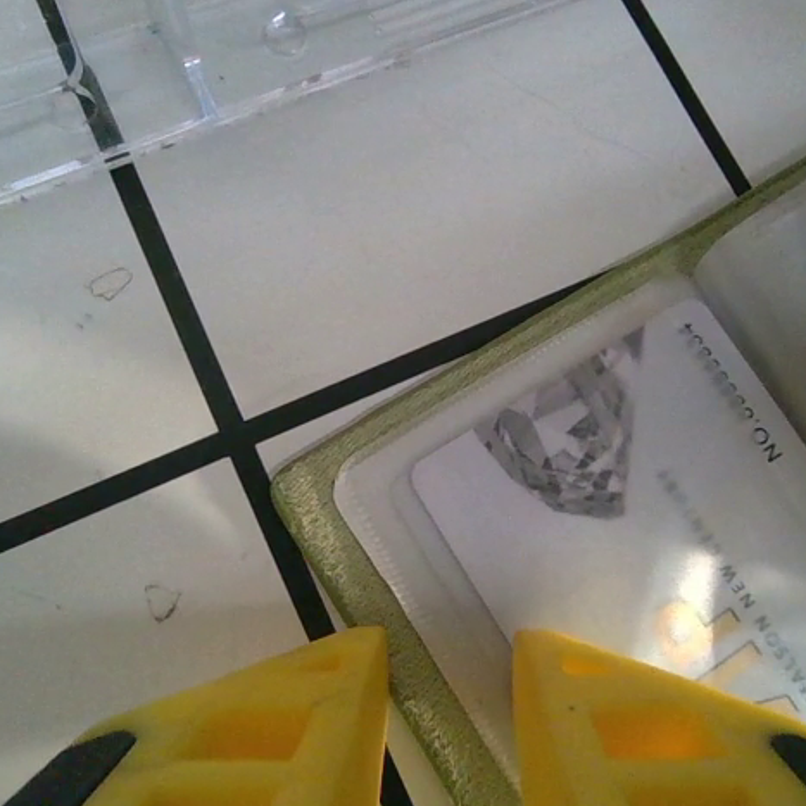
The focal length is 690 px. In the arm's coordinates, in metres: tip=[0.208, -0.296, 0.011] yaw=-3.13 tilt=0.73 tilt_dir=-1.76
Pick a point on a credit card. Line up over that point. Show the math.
Credit card: at (632, 497)
Going straight down, the gripper lands at: (448, 663)
Gap right in the image: about 0.026 m
Gap up in the image: about 0.023 m
Image right, in the arm's axes = (cos(yaw), sin(yaw)) = (cos(-3.13), sin(-3.13)) = (-1.000, -0.012)
Image up, in the arm's axes = (-sin(yaw), cos(yaw)) = (0.012, -1.000)
Move = gap right * image right + gap up * image up = 0.026 * (-1.000, -0.012) + 0.023 * (0.012, -1.000) = (-0.026, -0.023) m
Goal = tip + move = (0.208, -0.296) + (-0.026, -0.023) = (0.182, -0.319) m
Length of the move = sqrt((-0.026)^2 + (-0.023)^2) = 0.035 m
Lined up before the move (within 0.02 m)? 0.035 >= 0.02, so no
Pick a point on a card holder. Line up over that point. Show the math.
Card holder: at (352, 516)
Going straight down, the gripper lands at: (448, 663)
Gap right in the image: about -0.014 m
Gap up in the image: about 0.020 m
Image right, in the arm's axes = (cos(yaw), sin(yaw)) = (cos(-3.13), sin(-3.13)) = (-1.000, -0.012)
Image up, in the arm's axes = (-sin(yaw), cos(yaw)) = (0.012, -1.000)
Move = gap right * image right + gap up * image up = -0.014 * (-1.000, -0.012) + 0.020 * (0.012, -1.000) = (0.014, -0.020) m
Goal = tip + move = (0.208, -0.296) + (0.014, -0.020) = (0.222, -0.316) m
Length of the move = sqrt(0.014^2 + (-0.020)^2) = 0.024 m
Lined up before the move (within 0.02 m)? 0.024 >= 0.02, so no
